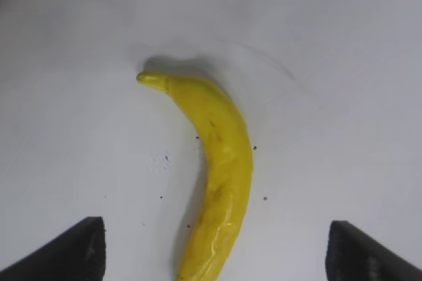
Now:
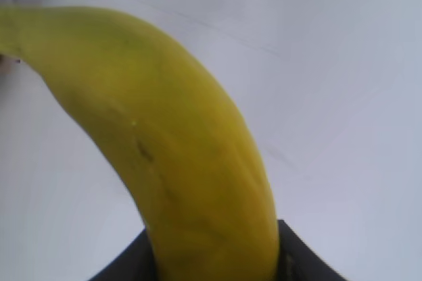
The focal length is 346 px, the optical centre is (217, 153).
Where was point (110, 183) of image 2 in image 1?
[90, 90]
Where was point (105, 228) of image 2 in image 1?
[85, 139]
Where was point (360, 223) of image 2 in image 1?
[352, 138]
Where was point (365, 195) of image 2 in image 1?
[357, 107]
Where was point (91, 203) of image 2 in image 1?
[70, 112]
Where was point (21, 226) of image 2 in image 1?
out of view
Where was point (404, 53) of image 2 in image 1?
out of view
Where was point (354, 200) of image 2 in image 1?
[345, 113]
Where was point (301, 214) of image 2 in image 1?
[291, 127]
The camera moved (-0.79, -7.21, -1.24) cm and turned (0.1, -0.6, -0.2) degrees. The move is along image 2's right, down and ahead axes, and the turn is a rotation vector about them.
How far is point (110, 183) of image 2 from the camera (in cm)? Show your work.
Match in image 1: (90, 90)
Lens distortion: small
Corrected for the turn = (90, 90) rotated by (-0.1, 0.6, 0.2) degrees = (94, 90)
Shift in y = 90 - 183 = -93 px
Pixels from centre = 90 - 153 = -63 px
Depth = (focal length · move down - pixels from centre · move ahead) / shift = (346 · (-7.21) - (-63) · (-1.24)) / (-93) = (-2494.66 - 78.12) / (-93) = -2572.78 / (-93) = 27.7 cm
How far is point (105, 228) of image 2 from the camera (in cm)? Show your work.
Match in image 1: (85, 139)
Lens distortion: small
Corrected for the turn = (85, 139) rotated by (-0.1, 0.6, 0.2) degrees = (89, 139)
Shift in y = 139 - 228 = -89 px
Pixels from centre = 139 - 153 = -14 px
Depth = (focal length · move down - pixels from centre · move ahead) / shift = (346 · (-7.21) - (-14) · (-1.24)) / (-89) = (-2494.66 - 17.36) / (-89) = -2512.02 / (-89) = 28.2 cm
